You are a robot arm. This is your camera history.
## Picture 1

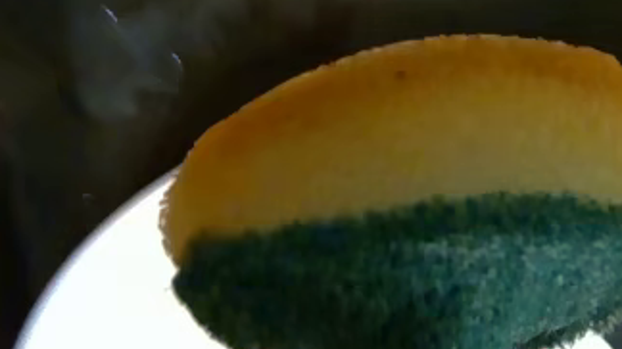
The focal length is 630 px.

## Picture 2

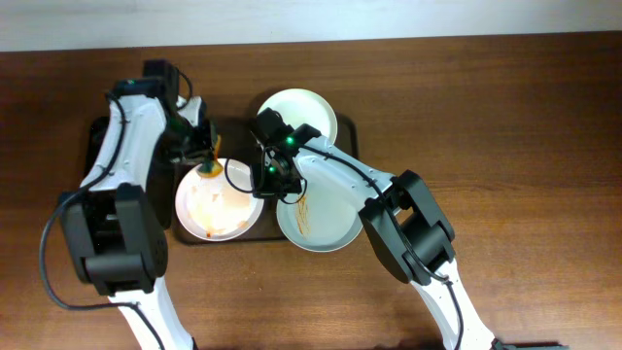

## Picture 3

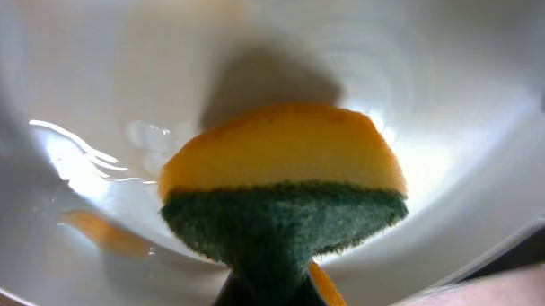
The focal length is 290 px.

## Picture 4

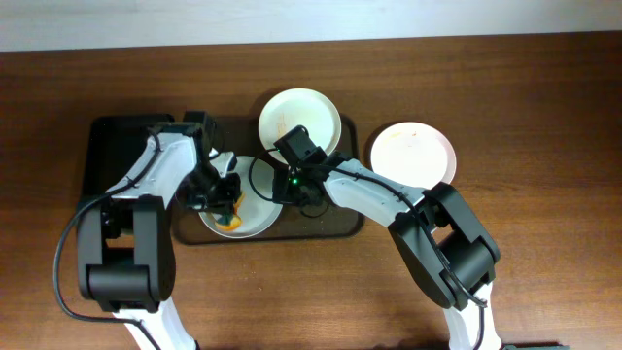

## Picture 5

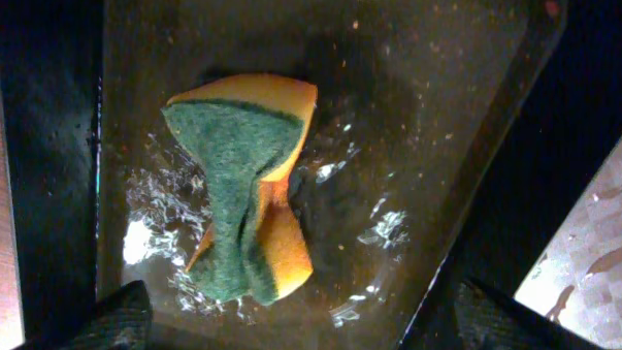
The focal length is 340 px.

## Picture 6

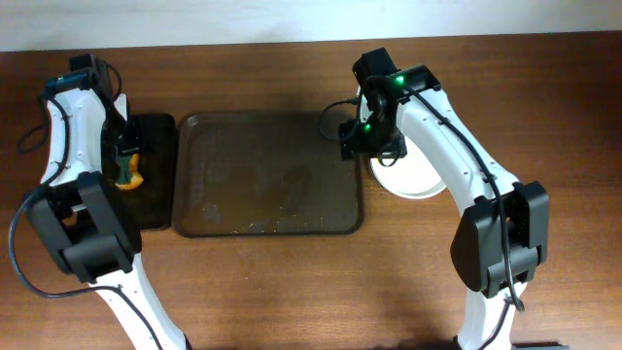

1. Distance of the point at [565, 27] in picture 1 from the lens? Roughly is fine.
15 centimetres
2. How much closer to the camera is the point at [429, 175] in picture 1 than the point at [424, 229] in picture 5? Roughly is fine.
9 centimetres
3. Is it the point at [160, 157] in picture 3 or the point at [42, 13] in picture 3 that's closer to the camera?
the point at [42, 13] in picture 3
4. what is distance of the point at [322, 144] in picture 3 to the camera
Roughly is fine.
7 centimetres
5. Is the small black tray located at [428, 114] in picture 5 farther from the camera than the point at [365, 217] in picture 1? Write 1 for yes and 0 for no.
1
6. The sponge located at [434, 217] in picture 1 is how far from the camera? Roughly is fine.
6 centimetres
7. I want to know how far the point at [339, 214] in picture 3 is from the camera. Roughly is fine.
7 centimetres
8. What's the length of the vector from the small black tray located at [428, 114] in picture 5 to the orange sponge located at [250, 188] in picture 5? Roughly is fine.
8 centimetres
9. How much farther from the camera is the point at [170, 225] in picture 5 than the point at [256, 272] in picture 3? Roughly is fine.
10 centimetres
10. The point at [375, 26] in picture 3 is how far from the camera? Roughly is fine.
8 centimetres
